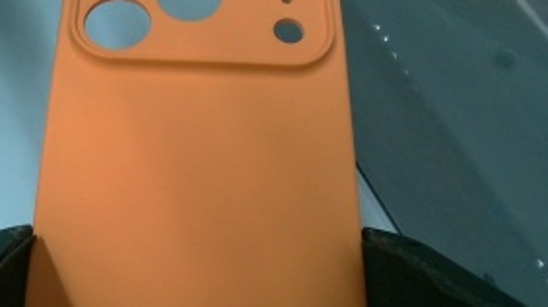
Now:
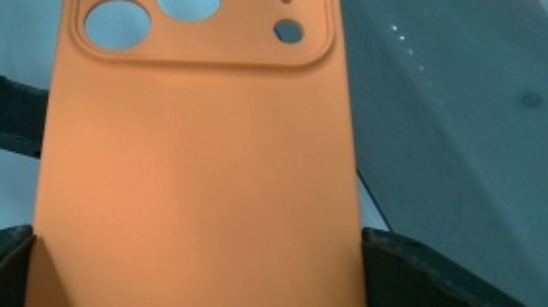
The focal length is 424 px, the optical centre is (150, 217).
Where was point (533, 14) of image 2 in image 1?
out of view
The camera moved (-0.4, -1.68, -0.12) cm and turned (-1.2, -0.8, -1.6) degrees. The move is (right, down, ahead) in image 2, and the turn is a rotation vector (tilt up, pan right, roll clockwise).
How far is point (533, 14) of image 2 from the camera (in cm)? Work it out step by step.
Same point in image 1: out of view, so can't triangulate
Depth by eye ≈ 18.5 cm
